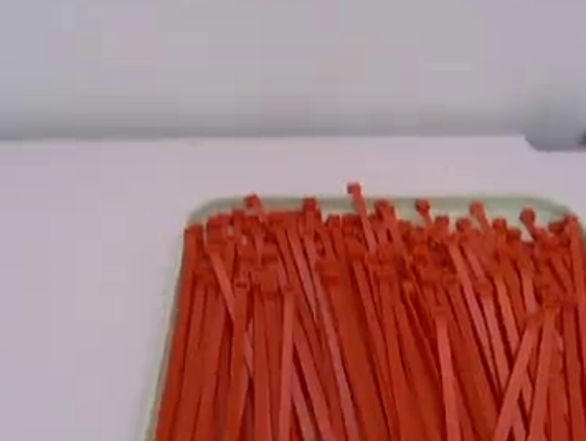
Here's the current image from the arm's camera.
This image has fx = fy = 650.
**Question:** In this picture, how far from the camera is the point at (119, 403) in mm?
**Answer:** 311 millimetres.

**Question:** Using depth, how far is the point at (228, 35) from the point at (215, 355) in mm?
**Answer:** 298 millimetres.

**Question:** What is the depth value of the point at (45, 94) in mm?
**Answer:** 549 millimetres.

**Question:** Roughly how far is the point at (45, 94) from the point at (255, 164) in the actual scene in mm?
**Answer:** 192 millimetres.

**Question:** What's the extra depth of the point at (228, 35) beyond the point at (215, 355) in mm?
**Answer:** 203 millimetres.

**Question:** is the point at (492, 75) behind the point at (444, 284) depth-wise
(yes/no)
**Answer:** Yes.

**Question:** The point at (255, 164) — depth in mm?
**Answer:** 513 millimetres.

